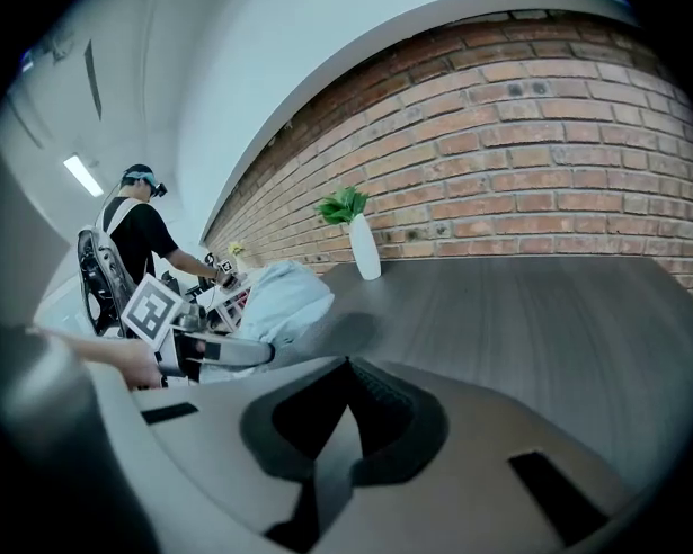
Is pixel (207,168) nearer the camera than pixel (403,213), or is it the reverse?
pixel (403,213)
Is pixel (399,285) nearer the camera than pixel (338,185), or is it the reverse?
pixel (399,285)
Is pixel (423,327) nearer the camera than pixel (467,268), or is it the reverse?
pixel (423,327)
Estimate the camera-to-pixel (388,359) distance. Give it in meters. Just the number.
0.260
